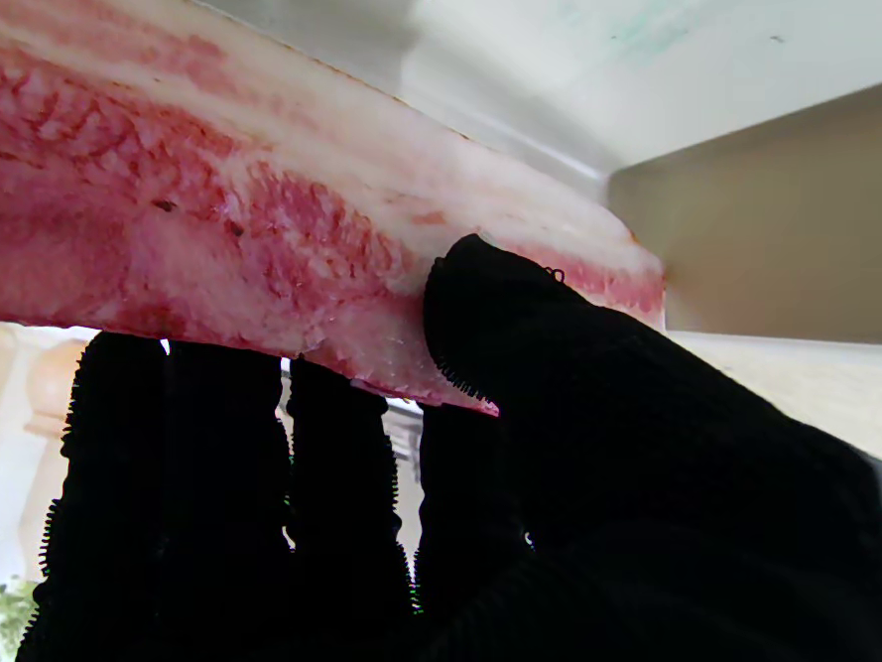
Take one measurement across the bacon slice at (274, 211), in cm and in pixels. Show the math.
Physical span: about 5.2 cm
Opposite edges: (251, 348), (302, 56)
Apparent span = sqrt((302 - 251)^2 + (348 - 56)^2) = 296 px
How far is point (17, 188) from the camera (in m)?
0.076
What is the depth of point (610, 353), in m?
0.069
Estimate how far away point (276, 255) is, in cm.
9.1
